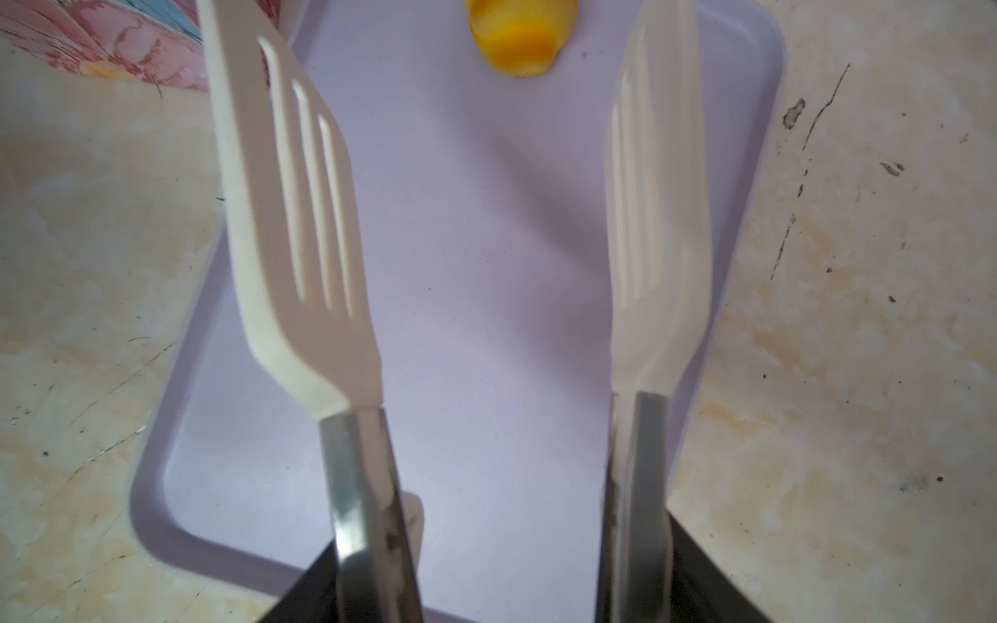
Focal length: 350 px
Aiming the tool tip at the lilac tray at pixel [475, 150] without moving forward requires 14 mm to the left and 71 mm up.
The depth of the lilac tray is 200 mm.
